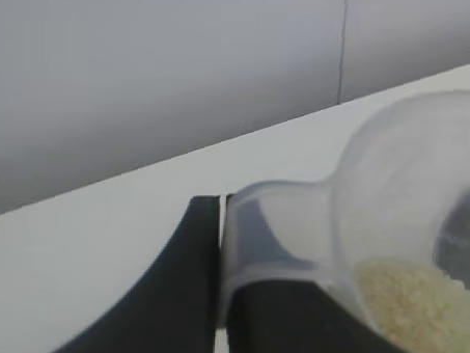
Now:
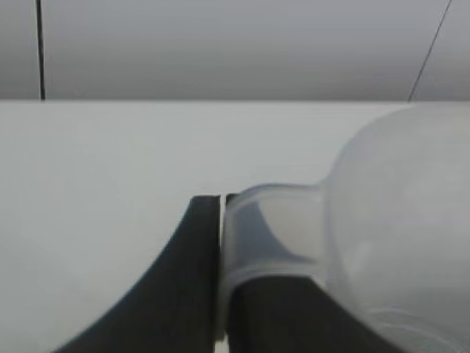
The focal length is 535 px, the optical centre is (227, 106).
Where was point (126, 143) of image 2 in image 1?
[81, 237]
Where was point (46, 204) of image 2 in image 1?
[18, 326]
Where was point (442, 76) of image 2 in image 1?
[360, 69]
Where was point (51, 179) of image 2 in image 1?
[16, 298]
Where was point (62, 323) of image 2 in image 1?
out of view
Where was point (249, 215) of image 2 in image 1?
on the gripper
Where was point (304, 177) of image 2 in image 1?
hidden
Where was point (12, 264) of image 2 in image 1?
out of view
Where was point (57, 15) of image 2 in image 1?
out of view
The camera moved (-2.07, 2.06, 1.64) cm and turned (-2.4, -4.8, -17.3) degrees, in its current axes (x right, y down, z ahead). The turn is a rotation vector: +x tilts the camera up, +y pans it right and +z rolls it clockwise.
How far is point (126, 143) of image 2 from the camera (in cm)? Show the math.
Same point in image 1: (81, 237)
Lens distortion: small
Without the rotation = (81, 237) rotated by (2.4, 4.8, 17.3) degrees = (101, 170)
Parallax in y = 170 - 143 = 27 px
Pixels from centre = 170 - 106 = 64 px
Depth = (focal length · move down - pixels from centre · move ahead) / parallax = (535 · 2.06 - 64 · 1.64) / 27 = (1102.1 - 104.96) / 27 = 997.14 / 27 = 36.9 cm
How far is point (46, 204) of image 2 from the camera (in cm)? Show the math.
Same point in image 1: (18, 326)
Lens distortion: small
Without the rotation = (18, 326) rotated by (2.4, 4.8, 17.3) degrees = (20, 232)
Parallax in y = 232 - 204 = 28 px
Pixels from centre = 232 - 106 = 126 px
Depth = (focal length · move down - pixels from centre · move ahead) / parallax = (535 · 2.06 - 126 · 1.64) / 28 = (1102.1 - 206.64) / 28 = 895.46 / 28 = 32.0 cm
